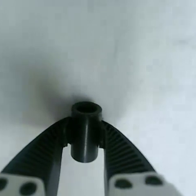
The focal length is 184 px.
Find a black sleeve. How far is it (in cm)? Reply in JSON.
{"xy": [86, 123], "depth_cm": 12.2}
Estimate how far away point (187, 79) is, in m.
0.14
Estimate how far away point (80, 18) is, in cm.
12.1
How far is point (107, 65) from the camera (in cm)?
13.4
